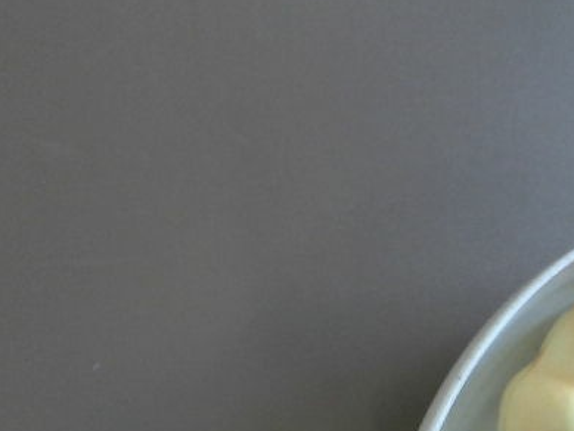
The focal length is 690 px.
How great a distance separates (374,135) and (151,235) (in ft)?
0.214

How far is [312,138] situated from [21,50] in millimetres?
73

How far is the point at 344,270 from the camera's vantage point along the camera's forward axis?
183 mm

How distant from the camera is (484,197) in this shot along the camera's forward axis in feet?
0.637

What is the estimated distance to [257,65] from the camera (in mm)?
183

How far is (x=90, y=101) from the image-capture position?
0.568ft

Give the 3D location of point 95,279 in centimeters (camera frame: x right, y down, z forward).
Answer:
(-4.7, 1.6, 17.0)

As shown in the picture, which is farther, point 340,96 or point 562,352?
point 340,96

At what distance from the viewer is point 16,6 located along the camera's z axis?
0.562 ft

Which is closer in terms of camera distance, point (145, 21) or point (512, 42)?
point (145, 21)

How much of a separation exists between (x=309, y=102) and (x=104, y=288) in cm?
7.1

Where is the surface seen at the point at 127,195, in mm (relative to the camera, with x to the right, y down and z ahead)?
(-39, -5, 173)

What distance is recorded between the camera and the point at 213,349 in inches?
6.86

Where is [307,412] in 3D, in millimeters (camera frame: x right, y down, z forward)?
(5, 52, 178)

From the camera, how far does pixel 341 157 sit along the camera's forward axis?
18.6 centimetres

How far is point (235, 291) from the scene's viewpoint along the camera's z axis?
0.177m

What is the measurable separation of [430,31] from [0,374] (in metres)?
0.143

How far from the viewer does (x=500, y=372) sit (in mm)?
173

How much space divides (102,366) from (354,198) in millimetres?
78

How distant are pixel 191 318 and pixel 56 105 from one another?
0.199 ft
